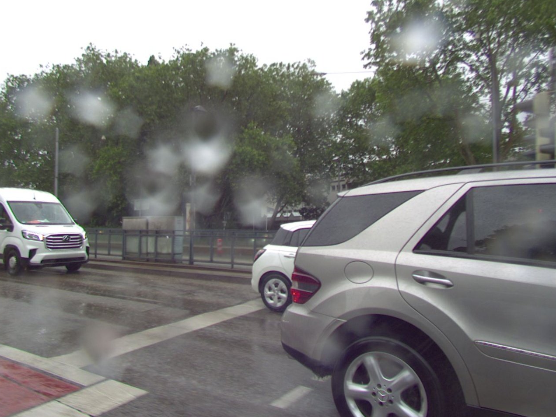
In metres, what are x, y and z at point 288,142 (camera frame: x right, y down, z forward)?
(0.89, -6.25, 43.28)

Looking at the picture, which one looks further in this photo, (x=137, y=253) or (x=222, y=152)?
(x=222, y=152)

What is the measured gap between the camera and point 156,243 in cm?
1275

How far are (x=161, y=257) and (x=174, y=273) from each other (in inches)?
61.6

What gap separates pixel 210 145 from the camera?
40104 millimetres

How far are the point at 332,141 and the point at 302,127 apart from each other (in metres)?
5.35

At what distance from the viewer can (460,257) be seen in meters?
2.66

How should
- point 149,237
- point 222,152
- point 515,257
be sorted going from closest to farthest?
1. point 515,257
2. point 149,237
3. point 222,152

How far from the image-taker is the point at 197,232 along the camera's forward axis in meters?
11.9

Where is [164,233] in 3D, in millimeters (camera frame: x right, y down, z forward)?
(-3379, 714, 12627)

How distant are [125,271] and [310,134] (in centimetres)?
4817

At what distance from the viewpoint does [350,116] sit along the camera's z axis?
59683 mm

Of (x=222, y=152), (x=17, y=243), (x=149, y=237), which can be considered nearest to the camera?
(x=17, y=243)

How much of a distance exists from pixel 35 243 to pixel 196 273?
439cm

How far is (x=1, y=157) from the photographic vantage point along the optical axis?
52551 mm

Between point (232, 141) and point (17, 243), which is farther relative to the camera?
point (232, 141)

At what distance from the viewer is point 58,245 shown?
451 inches

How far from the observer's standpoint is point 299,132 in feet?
188

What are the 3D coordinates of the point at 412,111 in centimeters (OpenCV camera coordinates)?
(1005, -712, 3457)

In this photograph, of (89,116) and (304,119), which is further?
(304,119)

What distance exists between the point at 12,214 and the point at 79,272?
10.2ft

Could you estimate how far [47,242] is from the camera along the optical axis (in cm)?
1120

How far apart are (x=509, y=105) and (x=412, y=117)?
30.2 ft
